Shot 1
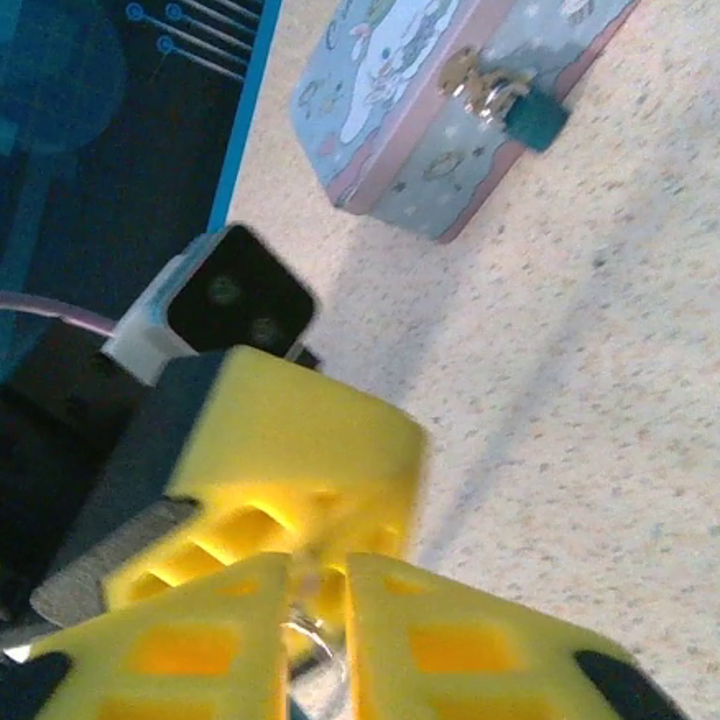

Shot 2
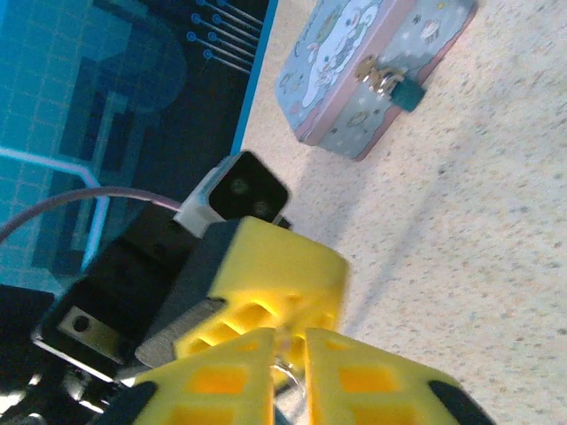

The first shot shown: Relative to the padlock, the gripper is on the left.
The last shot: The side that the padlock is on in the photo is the right.
